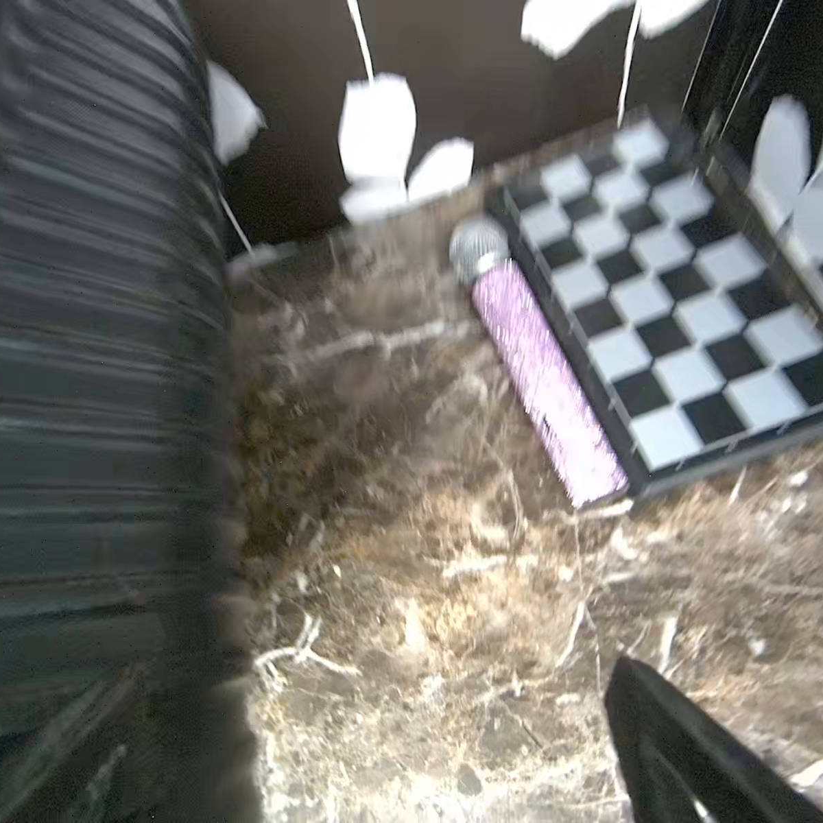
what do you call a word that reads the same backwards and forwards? it's called a palindrome.
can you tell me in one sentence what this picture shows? a sparkly pinkish-purple microphone lies beside a black and white checkered board on a brown marbled surface, with a dark ridged object on the left.
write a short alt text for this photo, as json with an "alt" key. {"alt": "a glittery microphone next to a checkered game board on a brown marbled surface"}
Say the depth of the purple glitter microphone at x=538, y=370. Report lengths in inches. 13.4 in.
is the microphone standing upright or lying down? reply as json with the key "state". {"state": "lying down"}
